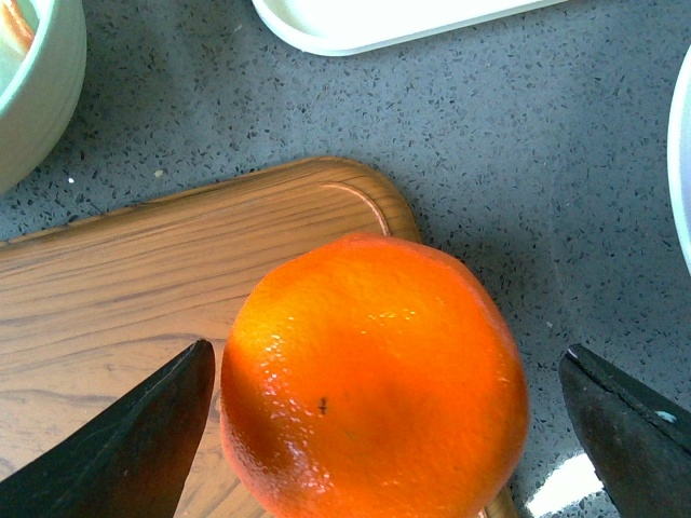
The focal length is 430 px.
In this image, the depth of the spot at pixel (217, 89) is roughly 17 cm.
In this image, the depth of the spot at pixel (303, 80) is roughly 17 cm.
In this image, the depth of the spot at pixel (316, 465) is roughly 8 cm.
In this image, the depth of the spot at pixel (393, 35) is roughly 17 cm.
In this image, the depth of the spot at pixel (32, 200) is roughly 16 cm.
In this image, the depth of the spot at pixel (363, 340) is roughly 8 cm.
